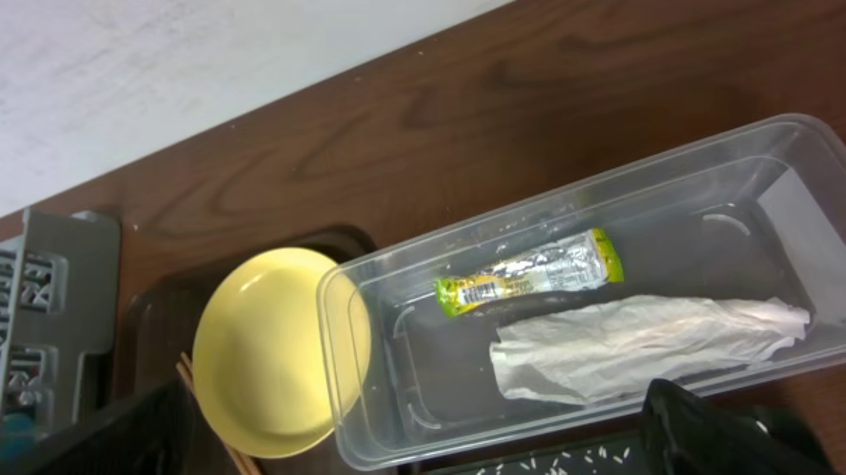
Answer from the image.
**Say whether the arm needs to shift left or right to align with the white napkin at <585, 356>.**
right

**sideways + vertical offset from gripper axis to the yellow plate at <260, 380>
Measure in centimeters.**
14.3 centimeters left, then 21.8 centimeters down

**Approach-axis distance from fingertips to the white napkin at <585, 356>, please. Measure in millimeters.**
approx. 189 millimeters

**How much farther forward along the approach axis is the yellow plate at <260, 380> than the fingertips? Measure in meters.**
approx. 0.267 meters

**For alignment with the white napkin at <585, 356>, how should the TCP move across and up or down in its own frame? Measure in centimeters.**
12.1 centimeters right, then 12.9 centimeters down

